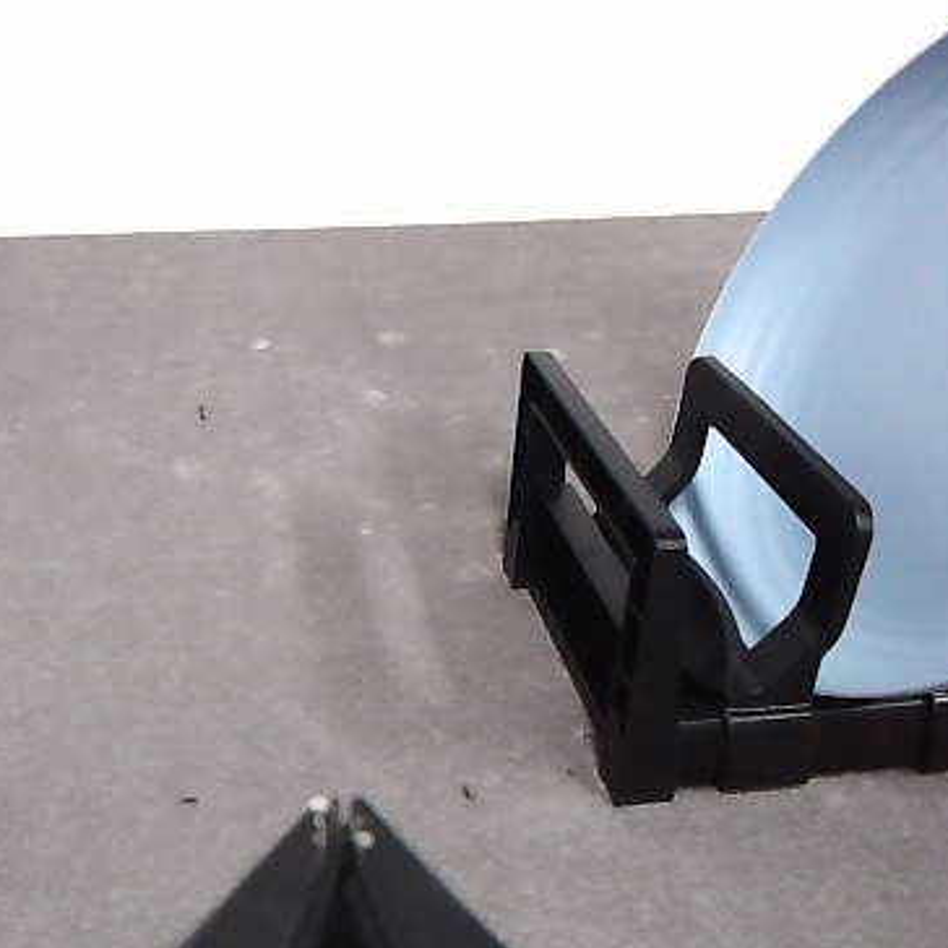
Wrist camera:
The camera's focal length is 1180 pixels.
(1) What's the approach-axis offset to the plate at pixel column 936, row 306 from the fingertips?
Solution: Along where the gripper points, the separation between its tips and the plate at pixel column 936, row 306 is 24.1 cm.
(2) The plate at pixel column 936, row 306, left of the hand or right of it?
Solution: Compared with the jaws, the plate at pixel column 936, row 306 is off to the right.
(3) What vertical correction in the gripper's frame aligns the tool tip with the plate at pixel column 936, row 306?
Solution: The up/down offset of the plate at pixel column 936, row 306 from the tool axis, in gripper coordinates, is 3.1 cm up.
